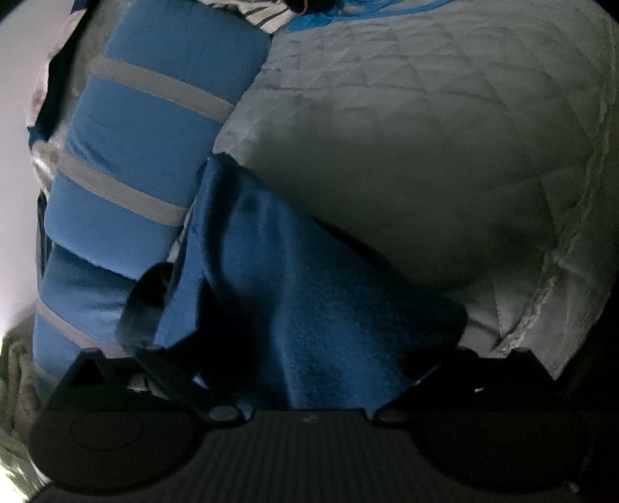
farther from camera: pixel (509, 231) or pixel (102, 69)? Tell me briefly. Depth comparison of pixel (509, 231) and pixel (102, 69): the farther is pixel (102, 69).
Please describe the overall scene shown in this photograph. The photograph shows a dimly lit, soft furnishing area with a pale grey quilted surface and padded blue items crossed by grey bands. A dark blue piece of fabric lies in the middle, and parts of a black gripper are visible along the bottom edge. Further fabrics and a blue cord-like item appear near the edges of the view.
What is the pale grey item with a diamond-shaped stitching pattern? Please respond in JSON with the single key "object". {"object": "quilted cover"}
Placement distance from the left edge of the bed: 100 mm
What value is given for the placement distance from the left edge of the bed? The given placement distance from the left edge of the bed is 100 mm.
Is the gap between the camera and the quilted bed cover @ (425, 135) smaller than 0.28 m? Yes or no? Yes.
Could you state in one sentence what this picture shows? The picture shows a black gripper near a crumpled dark blue cloth, with a grey quilted surface and blue padded items banded in grey around it.
